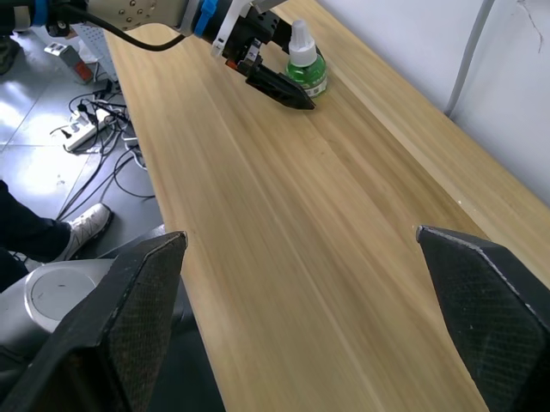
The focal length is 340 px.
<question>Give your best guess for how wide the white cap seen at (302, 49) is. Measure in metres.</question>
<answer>Roughly 0.027 m.</answer>
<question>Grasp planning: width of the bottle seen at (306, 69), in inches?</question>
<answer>1.5 in or so.</answer>
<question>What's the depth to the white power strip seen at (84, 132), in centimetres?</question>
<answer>I'd say 131.7 cm.</answer>
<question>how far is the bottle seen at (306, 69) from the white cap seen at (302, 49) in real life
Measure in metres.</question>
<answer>Around 0.025 m.</answer>
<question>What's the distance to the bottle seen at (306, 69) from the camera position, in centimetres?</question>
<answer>37.9 cm from the camera.</answer>
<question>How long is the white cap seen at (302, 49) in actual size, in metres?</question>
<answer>I make the white cap seen at (302, 49) about 0.048 m.</answer>
